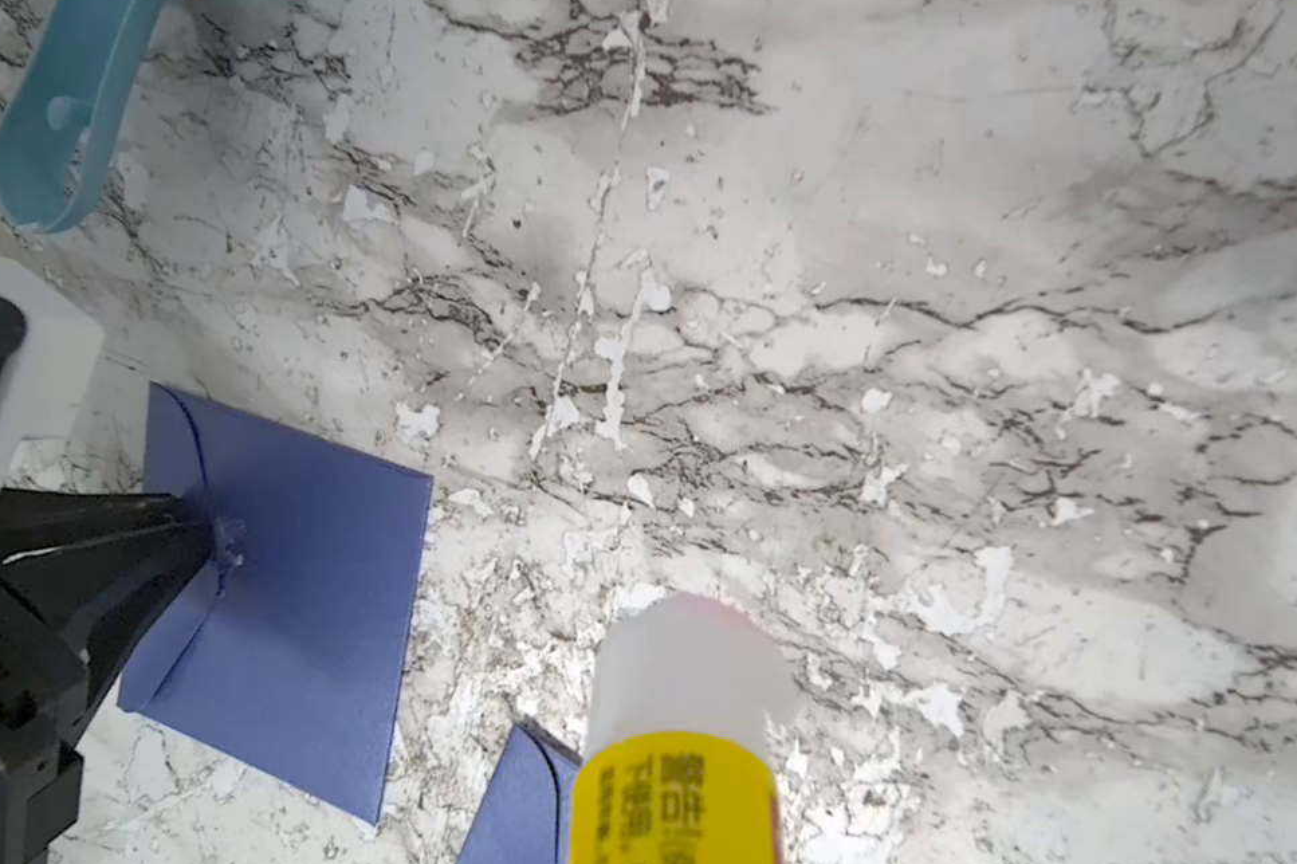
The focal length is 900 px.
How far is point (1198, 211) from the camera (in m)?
0.193
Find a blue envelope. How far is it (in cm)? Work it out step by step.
Position in the image: (272, 654)
Endpoints: (240, 759), (293, 429)
Apparent size = √((293 − 240)² + (759 − 429)²) = 334 px
True size ≈ 10.9 cm
Depth = focal length × true size ÷ apparent size = 900 × 10.9 ÷ 334 = 29.4 cm
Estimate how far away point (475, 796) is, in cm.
27.8
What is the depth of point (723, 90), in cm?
22.4
